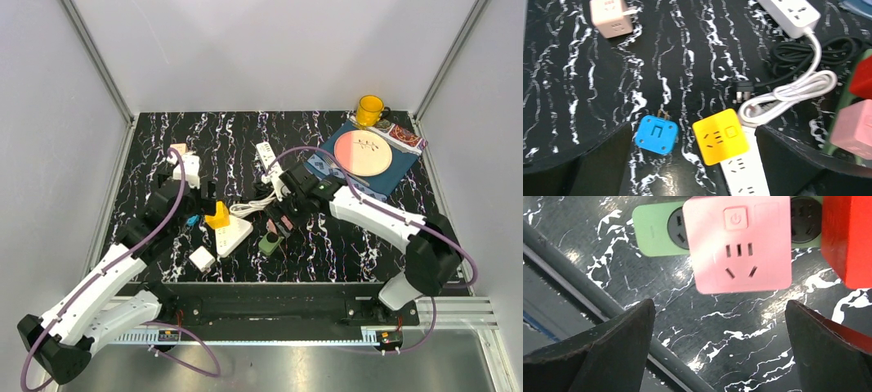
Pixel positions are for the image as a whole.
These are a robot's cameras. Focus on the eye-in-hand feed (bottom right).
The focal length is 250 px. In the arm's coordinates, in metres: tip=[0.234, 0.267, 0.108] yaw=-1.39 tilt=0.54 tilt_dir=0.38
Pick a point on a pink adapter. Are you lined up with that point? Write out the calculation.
Pink adapter: pixel (740, 238)
Where the gripper would land: (721, 297)
Gap right in the image ≈ 0.012 m
Gap up in the image ≈ 0.037 m
Image right, in the arm's axes = (cos(yaw), sin(yaw)) = (cos(-1.39), sin(-1.39)) = (0.180, -0.984)
Image up, in the arm's axes = (-sin(yaw), cos(yaw)) = (0.984, 0.180)
Move = gap right × image right + gap up × image up = 0.012 × (0.180, -0.984) + 0.037 × (0.984, 0.180) = (0.039, -0.005) m
New position = tip + move = (0.234, 0.267) + (0.039, -0.005) = (0.273, 0.262) m
Length of the move = √(0.039² + (-0.005)²) = 0.039 m
Lined up (within 0.02 m)? 0.039 ≥ 0.02, so no
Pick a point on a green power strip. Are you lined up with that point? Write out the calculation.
Green power strip: pixel (654, 230)
Where the gripper would land: (721, 297)
Gap right in the image ≈ -0.065 m
Gap up in the image ≈ 0.030 m
Image right, in the arm's axes = (cos(yaw), sin(yaw)) = (cos(-1.39), sin(-1.39)) = (0.180, -0.984)
Image up, in the arm's axes = (-sin(yaw), cos(yaw)) = (0.984, 0.180)
Move = gap right × image right + gap up × image up = -0.065 × (0.180, -0.984) + 0.030 × (0.984, 0.180) = (0.018, 0.069) m
New position = tip + move = (0.234, 0.267) + (0.018, 0.069) = (0.252, 0.336) m
Length of the move = √(0.018² + 0.069²) = 0.071 m
Lined up (within 0.02 m)? 0.071 ≥ 0.02, so no
